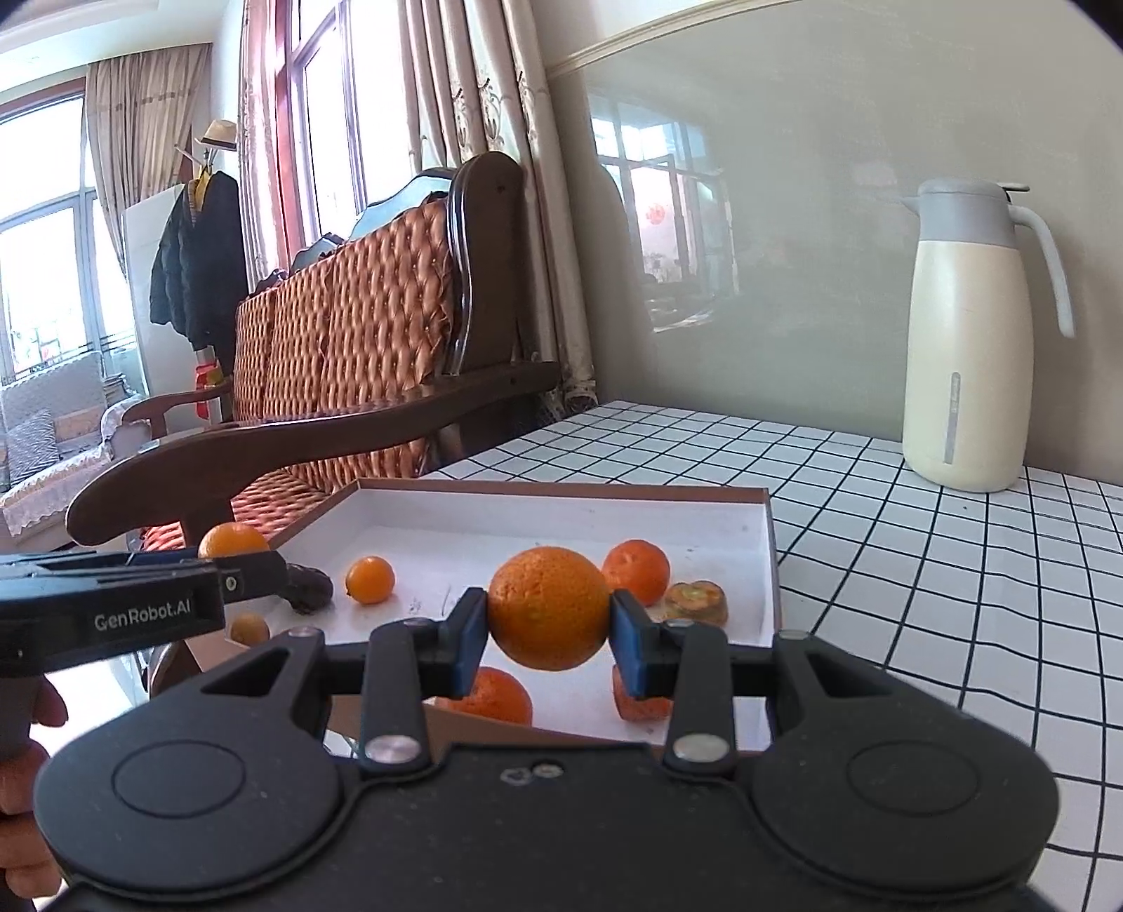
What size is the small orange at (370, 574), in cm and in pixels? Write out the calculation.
Real size ≈ 3.3 cm
Edge pixels: (370, 555), (370, 605)
Apparent size = 605 − 555 = 50 px
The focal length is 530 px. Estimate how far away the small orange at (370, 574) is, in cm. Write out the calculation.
Depth = focal length × real size / apparent size = 530 × 3.3 / 50 = 35.0 cm
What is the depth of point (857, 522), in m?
0.35
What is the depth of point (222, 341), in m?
1.90
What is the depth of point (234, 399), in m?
1.71
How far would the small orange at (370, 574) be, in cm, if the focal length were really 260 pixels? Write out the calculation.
Depth = focal length × real size / apparent size = 260 × 3.3 / 50 = 17.2 cm
